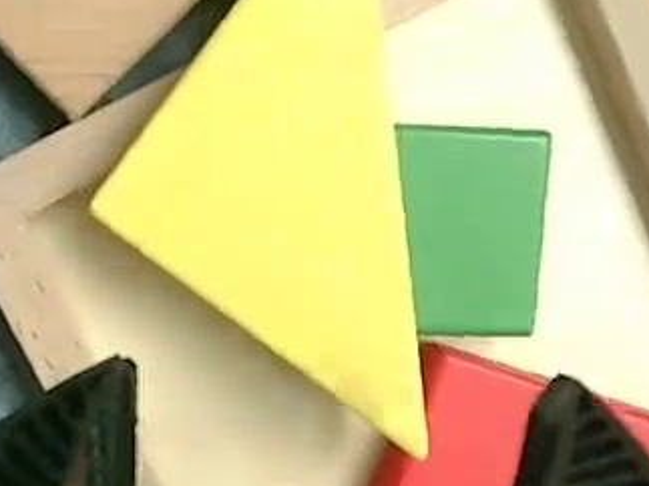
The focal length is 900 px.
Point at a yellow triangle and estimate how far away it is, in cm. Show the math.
Location: (258, 191)
Endpoints: (103, 184), (394, 152)
Apparent size = √((394 − 103)² + (184 − 152)²) = 293 px
Actual size ≈ 4.5 cm
Distance = focal length × actual size ÷ apparent size = 900 × 4.5 ÷ 293 = 13.8 cm
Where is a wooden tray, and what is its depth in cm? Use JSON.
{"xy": [525, 21], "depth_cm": 15.9}
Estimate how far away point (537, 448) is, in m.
0.11
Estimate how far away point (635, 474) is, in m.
0.10
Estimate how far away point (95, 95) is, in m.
0.14
